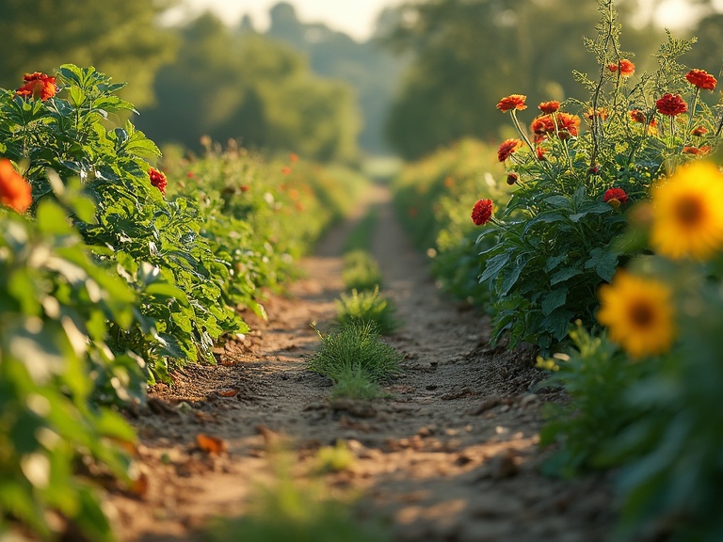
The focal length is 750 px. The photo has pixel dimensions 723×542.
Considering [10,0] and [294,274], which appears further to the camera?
[10,0]

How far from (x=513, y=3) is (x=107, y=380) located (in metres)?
31.3

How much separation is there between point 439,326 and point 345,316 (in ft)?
4.21

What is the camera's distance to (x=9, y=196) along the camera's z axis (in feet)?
8.11

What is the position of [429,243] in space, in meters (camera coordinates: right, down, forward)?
(1.18, -0.48, 13.05)

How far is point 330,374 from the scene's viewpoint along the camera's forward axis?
4.79 metres

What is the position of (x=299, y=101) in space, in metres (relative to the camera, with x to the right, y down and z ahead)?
(-4.13, -11.36, 50.23)

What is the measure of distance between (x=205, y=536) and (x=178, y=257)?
214 centimetres

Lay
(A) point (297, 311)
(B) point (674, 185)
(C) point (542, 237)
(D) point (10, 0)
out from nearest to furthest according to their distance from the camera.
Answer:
1. (B) point (674, 185)
2. (C) point (542, 237)
3. (A) point (297, 311)
4. (D) point (10, 0)

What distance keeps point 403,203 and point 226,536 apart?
65.6 feet

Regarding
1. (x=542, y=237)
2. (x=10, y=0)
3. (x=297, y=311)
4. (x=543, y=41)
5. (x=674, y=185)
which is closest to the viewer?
(x=674, y=185)

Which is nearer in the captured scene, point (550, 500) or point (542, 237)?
point (550, 500)

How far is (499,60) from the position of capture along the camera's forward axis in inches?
1238

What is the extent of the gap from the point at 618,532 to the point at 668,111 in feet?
9.36

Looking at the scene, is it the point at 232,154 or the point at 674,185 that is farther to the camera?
the point at 232,154

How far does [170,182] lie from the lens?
752 cm

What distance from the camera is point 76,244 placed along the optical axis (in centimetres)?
269

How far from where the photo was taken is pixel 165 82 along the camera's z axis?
4613 centimetres

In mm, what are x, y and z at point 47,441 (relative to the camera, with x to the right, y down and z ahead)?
(-883, 480, 2095)

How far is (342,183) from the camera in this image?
99.3 ft

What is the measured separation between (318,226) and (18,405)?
13.9 metres

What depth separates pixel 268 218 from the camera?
958cm

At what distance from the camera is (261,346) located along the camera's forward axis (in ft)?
19.9
